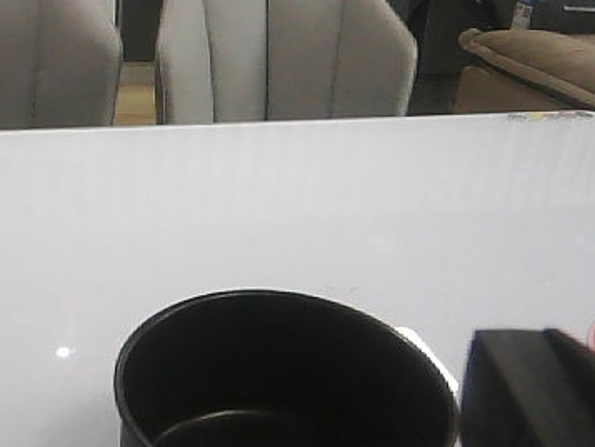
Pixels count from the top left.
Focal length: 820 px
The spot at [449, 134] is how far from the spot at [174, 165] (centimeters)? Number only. 37.2
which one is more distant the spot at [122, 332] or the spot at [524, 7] spot at [524, 7]
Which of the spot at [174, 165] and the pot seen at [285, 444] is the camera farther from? spot at [174, 165]
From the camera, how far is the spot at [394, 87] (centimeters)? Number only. 144.8
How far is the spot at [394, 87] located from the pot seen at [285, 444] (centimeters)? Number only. 104.0
